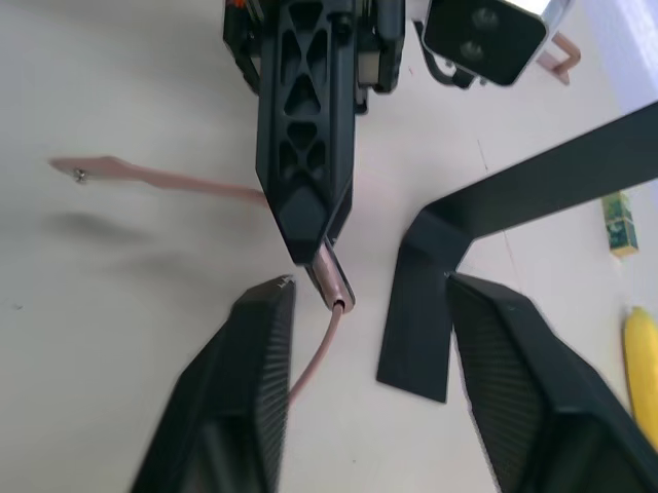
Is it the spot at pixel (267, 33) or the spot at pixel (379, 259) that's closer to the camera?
the spot at pixel (267, 33)
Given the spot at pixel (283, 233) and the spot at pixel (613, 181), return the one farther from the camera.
the spot at pixel (613, 181)
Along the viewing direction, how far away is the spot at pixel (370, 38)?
12.6 centimetres
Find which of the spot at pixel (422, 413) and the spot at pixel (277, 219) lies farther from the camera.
the spot at pixel (422, 413)
